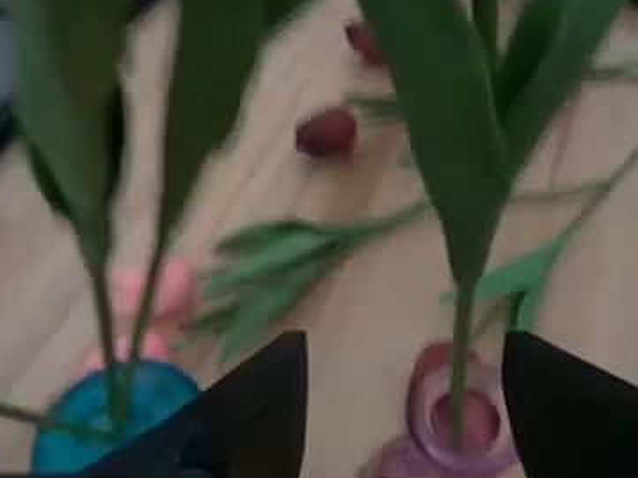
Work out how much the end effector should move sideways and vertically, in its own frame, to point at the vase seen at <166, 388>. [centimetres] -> Go 8.6 centimetres to the left and 6.9 centimetres down.
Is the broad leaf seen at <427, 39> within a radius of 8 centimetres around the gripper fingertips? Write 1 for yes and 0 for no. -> 1
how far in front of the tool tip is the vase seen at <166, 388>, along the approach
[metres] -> Close to 0.100 metres.
